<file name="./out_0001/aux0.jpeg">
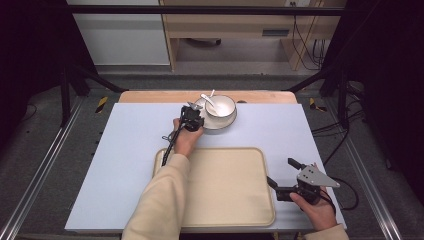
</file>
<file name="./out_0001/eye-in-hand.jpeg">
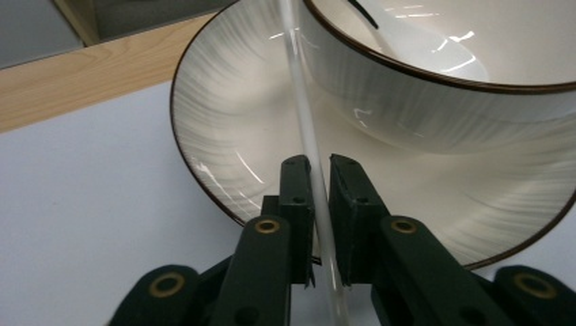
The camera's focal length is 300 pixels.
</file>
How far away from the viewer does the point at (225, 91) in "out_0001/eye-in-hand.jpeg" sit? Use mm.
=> 152 mm.
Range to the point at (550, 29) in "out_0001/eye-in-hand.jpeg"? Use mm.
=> 116 mm.
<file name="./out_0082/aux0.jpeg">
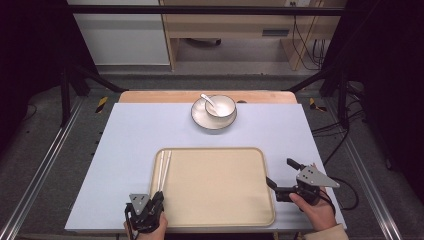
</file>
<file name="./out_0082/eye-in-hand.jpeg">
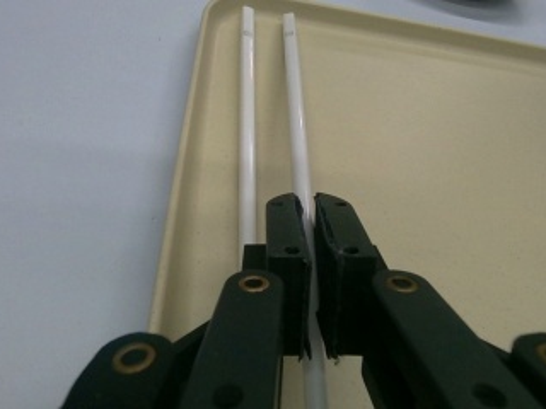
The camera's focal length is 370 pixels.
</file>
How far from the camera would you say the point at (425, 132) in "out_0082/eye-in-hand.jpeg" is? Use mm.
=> 185 mm.
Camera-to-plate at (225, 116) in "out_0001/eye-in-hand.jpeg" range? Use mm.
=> 145 mm.
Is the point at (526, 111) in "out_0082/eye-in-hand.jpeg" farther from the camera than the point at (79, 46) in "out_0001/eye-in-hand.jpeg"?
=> No.
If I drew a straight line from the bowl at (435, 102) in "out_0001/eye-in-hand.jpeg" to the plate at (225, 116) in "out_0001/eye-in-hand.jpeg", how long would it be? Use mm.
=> 97 mm.
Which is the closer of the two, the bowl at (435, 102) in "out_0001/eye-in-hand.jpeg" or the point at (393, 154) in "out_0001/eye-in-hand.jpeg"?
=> The bowl at (435, 102) in "out_0001/eye-in-hand.jpeg".
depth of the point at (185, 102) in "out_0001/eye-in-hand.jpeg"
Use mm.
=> 129 mm.
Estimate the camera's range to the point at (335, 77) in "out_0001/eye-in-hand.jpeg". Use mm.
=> 95 mm.
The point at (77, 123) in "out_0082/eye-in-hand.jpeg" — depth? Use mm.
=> 143 mm.
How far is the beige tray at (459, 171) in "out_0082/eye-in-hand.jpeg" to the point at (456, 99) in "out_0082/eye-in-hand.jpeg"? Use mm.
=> 60 mm.
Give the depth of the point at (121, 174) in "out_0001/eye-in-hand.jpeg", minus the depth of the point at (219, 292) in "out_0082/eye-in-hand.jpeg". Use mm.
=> 30 mm.
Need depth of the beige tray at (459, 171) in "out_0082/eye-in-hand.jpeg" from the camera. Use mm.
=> 173 mm.
